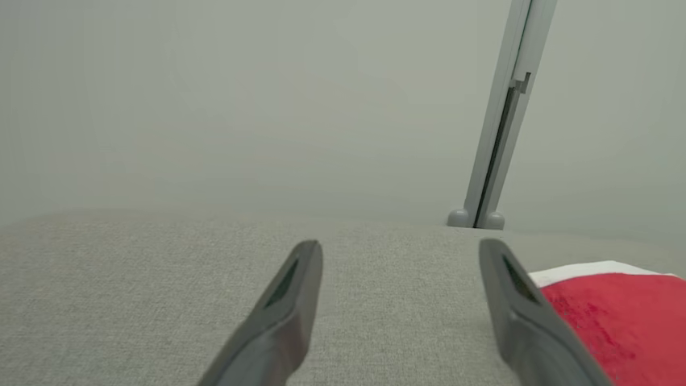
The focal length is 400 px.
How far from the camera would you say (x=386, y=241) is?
0.380 m

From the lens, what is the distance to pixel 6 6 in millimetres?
653

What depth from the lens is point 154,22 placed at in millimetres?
648

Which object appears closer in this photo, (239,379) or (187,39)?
(239,379)

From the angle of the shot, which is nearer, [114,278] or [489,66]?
[114,278]

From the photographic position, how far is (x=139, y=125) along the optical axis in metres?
0.721

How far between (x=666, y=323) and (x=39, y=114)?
0.877 metres

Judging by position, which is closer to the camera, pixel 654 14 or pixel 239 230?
pixel 239 230

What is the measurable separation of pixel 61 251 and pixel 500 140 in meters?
0.636

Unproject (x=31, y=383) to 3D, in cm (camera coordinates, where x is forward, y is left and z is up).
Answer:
(22.4, 16.5, -10.2)

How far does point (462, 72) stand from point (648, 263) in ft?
1.343

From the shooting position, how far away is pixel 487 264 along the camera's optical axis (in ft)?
0.300

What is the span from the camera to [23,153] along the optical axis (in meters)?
0.757

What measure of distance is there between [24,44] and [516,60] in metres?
0.761

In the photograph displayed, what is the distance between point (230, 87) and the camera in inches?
26.89

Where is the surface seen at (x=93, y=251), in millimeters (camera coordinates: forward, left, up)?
(351, 200, -49)

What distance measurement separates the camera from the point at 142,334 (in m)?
0.257

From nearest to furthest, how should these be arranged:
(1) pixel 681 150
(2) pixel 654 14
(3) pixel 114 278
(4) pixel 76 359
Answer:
1. (4) pixel 76 359
2. (3) pixel 114 278
3. (2) pixel 654 14
4. (1) pixel 681 150

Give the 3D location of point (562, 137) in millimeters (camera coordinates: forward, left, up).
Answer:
(674, -396, 103)

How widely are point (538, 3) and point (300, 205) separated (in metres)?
0.528

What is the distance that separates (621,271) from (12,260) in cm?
44.9

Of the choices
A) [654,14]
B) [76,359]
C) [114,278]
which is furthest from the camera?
[654,14]

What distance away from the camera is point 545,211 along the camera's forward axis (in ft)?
2.428
